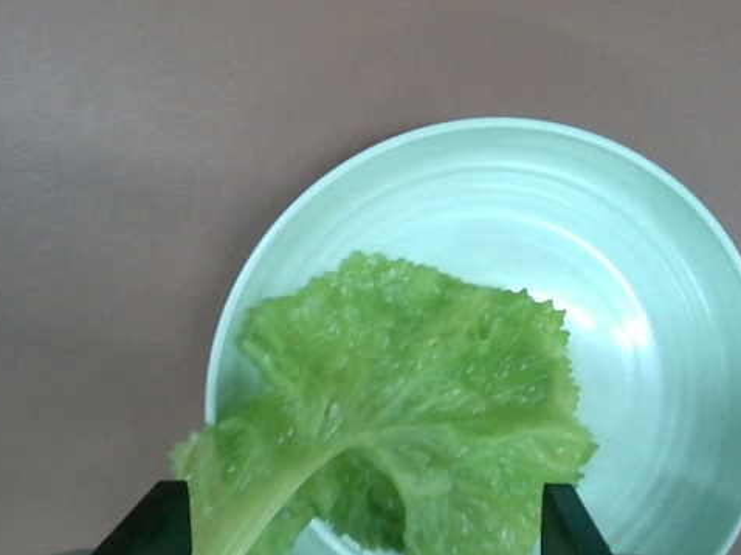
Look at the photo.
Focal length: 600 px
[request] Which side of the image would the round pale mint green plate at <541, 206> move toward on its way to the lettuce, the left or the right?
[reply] left
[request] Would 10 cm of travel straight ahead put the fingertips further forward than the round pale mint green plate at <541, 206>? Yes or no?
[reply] Yes.
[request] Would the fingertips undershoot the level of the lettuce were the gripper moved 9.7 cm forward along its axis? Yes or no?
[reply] No.
